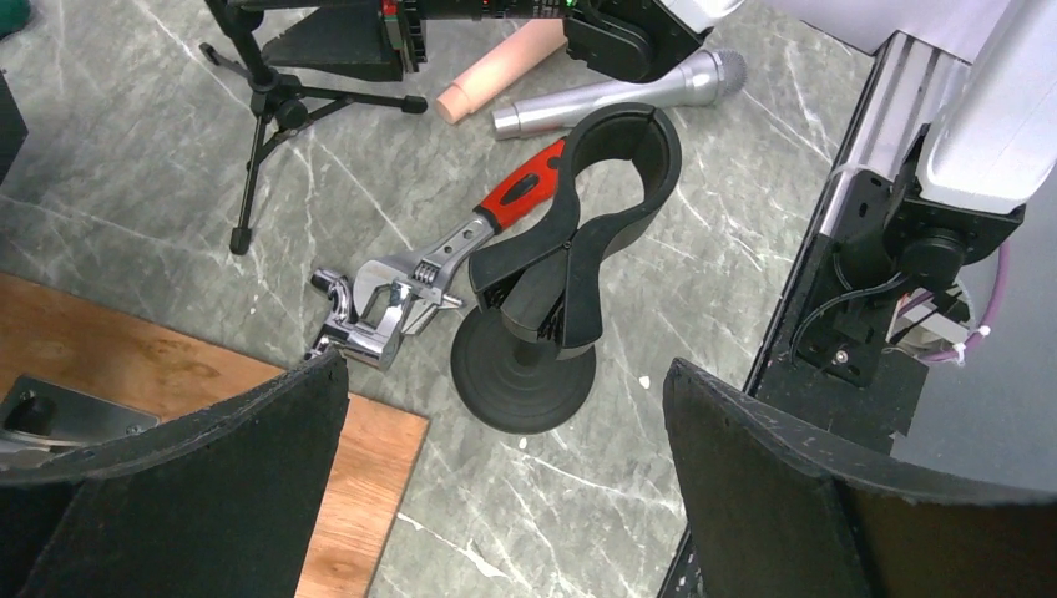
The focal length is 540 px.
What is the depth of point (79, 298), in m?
0.39
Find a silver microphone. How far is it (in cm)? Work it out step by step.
Location: (706, 80)
Endpoints: (496, 135), (745, 66)
Apparent span = √((745 − 496)² + (135 − 66)²) = 258 px
Physical span ≈ 23.2 cm
Distance = focal length × physical span ÷ apparent span = 540 × 23.2 ÷ 258 = 48.6 cm
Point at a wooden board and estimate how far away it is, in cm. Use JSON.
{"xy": [75, 343], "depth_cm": 37.3}
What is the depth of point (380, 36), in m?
0.34
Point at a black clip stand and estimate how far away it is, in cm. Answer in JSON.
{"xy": [277, 105], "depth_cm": 42.2}
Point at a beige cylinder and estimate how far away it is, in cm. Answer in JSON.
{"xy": [537, 40], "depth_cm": 48.1}
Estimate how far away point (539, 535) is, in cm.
37.9
